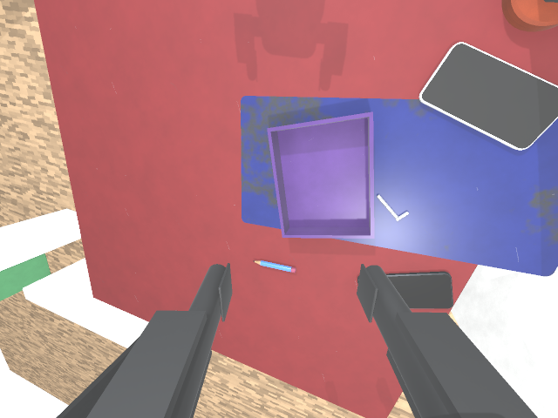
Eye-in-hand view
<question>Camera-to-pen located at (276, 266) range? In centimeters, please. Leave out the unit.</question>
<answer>48.9</answer>
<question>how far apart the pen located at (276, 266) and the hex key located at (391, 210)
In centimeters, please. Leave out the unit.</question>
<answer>25.1</answer>
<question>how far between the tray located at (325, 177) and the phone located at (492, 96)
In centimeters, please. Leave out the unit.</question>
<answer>24.1</answer>
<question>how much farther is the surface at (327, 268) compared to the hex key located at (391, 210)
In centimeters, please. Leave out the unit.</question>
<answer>7.8</answer>
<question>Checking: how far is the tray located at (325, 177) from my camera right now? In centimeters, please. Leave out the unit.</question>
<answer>40.3</answer>
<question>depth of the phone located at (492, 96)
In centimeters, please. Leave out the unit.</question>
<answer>29.9</answer>
